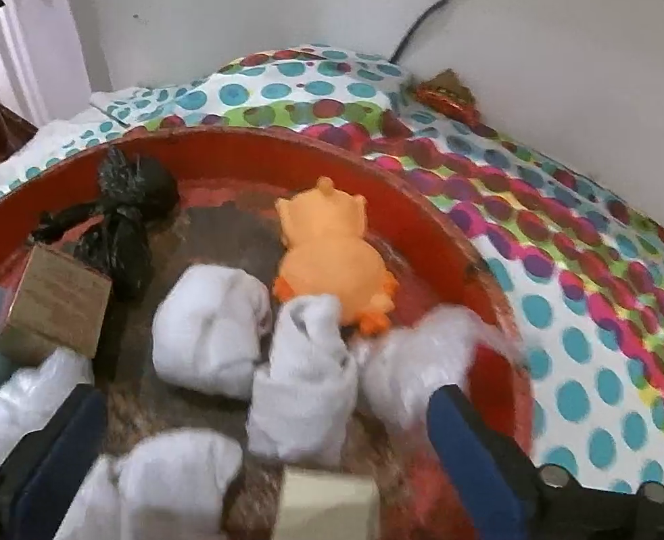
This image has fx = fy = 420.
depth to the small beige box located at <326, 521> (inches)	4
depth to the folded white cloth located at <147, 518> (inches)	4
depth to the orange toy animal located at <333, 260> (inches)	8
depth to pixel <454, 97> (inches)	14
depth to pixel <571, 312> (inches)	9
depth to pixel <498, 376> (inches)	7
